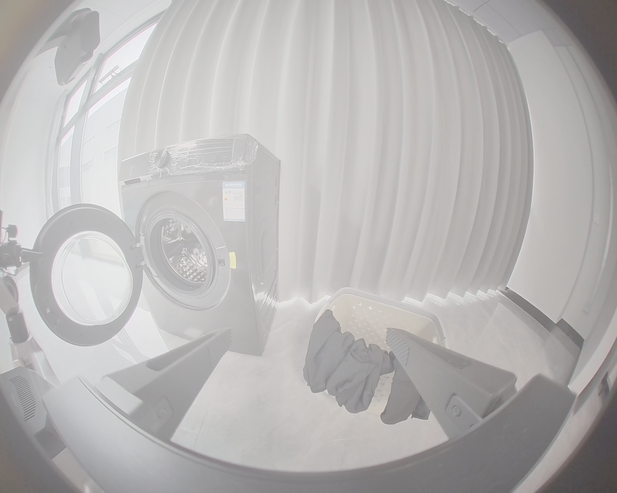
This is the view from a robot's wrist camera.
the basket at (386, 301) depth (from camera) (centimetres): 55
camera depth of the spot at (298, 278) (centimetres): 103
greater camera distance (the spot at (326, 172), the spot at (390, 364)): spot at (326, 172)
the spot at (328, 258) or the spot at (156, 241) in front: spot at (156, 241)
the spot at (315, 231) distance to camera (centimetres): 88
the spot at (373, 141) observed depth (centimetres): 71
